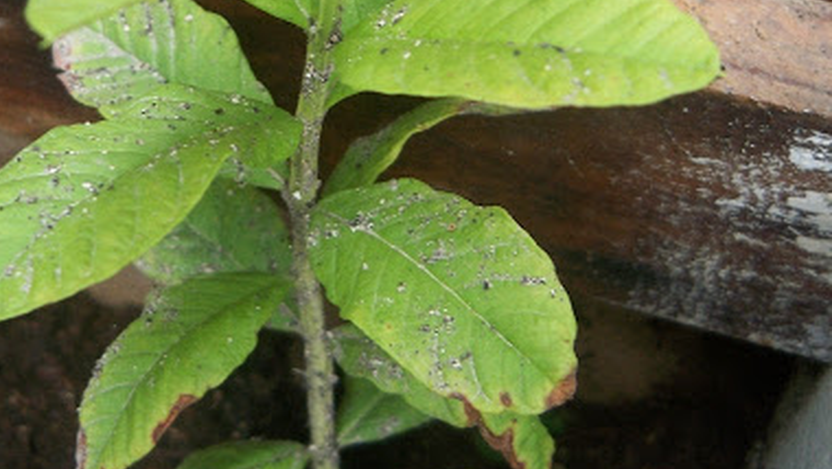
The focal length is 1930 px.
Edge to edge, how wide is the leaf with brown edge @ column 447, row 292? 4.3 cm
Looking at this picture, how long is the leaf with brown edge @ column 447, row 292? 7.0 cm
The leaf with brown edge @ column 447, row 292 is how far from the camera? 44.8 cm
